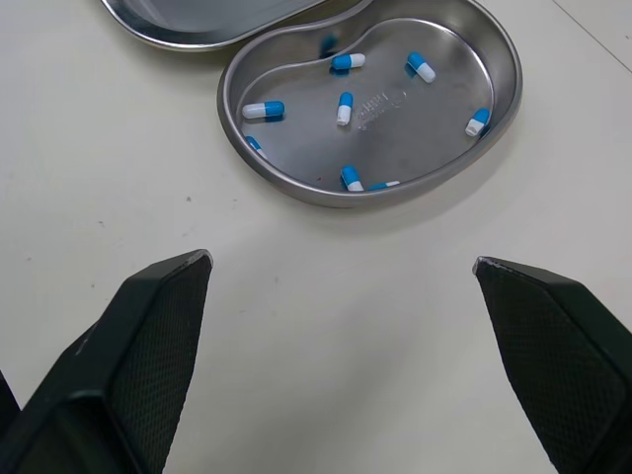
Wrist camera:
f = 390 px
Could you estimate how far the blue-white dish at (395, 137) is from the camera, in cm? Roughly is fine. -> 22 centimetres
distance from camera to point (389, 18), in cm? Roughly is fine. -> 24 centimetres
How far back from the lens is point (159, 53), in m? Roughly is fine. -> 0.22 metres
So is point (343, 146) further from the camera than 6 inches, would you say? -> yes
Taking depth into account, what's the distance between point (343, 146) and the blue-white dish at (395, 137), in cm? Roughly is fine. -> 3 centimetres
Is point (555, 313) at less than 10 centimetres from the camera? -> yes
